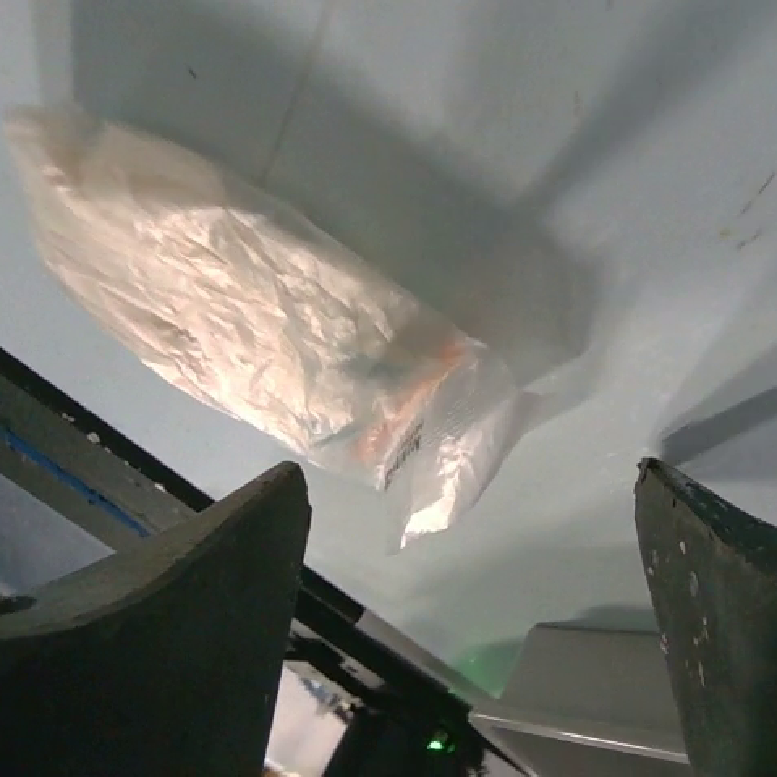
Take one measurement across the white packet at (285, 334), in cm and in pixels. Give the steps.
True size ~ 10.9 cm
Edge pixels: (8, 137), (490, 479)
Size in pixels = sqrt((490 - 8)**2 + (479 - 137)**2) = 591 px
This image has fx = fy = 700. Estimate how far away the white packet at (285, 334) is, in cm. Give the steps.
Depth = focal length * true size / size in pixels = 700 * 10.9 / 591 = 12.9 cm
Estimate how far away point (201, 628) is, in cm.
9.1
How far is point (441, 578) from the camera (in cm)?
23.8
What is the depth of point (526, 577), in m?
0.211
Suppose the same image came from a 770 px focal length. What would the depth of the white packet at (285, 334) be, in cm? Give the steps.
Depth = focal length * true size / size in pixels = 770 * 10.9 / 591 = 14.2 cm
